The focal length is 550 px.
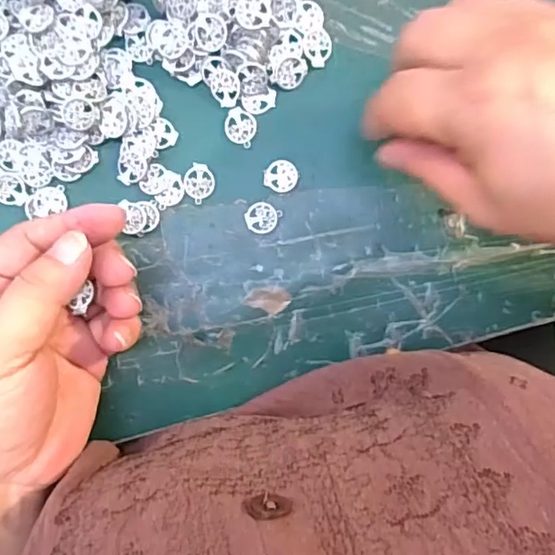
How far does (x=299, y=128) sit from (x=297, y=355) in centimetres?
11.1

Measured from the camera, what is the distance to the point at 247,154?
272mm

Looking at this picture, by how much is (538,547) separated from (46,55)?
0.27 metres

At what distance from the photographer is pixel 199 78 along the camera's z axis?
10.59 inches

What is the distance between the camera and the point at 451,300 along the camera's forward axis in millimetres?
277

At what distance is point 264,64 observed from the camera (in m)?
0.27

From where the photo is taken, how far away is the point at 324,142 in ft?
0.90

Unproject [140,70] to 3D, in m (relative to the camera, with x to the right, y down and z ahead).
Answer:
(-0.066, -0.096, 0.268)

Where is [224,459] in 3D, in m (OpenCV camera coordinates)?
(-0.020, 0.066, 0.191)

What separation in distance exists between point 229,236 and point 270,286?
32 millimetres

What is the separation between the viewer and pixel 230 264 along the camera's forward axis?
27.2 cm

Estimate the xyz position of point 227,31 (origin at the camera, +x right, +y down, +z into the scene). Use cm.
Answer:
(-2.4, -10.9, 25.9)

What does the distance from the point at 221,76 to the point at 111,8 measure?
0.191ft

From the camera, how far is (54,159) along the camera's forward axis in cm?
26.4

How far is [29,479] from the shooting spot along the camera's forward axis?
0.21 metres

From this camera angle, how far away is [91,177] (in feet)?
0.88
